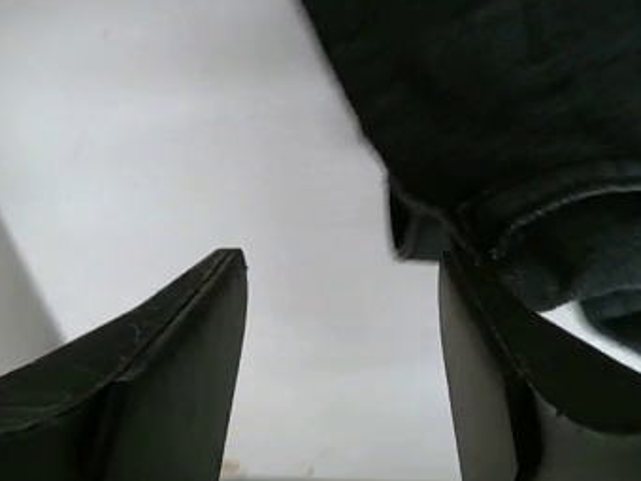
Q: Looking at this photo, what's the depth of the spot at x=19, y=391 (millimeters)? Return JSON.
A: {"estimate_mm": 83}
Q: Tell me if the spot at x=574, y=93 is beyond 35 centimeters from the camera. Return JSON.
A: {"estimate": false}
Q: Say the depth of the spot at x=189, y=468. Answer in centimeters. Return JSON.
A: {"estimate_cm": 11.0}
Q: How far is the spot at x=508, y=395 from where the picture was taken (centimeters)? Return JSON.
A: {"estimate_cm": 7.7}
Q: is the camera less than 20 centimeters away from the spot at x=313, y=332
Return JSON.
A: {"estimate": false}
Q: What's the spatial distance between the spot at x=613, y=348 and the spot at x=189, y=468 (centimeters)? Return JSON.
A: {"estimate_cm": 16.3}
